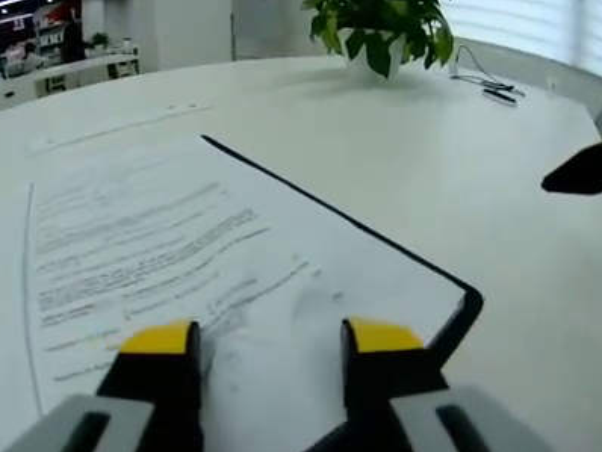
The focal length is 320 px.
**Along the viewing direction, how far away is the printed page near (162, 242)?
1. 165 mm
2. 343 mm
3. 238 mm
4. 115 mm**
1

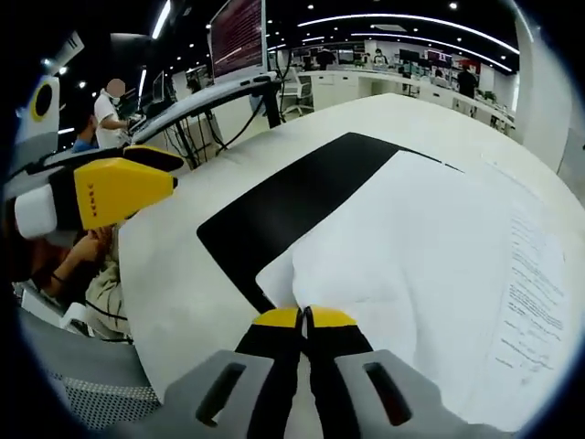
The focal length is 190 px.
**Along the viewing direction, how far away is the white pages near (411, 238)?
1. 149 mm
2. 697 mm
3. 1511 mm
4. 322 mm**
1

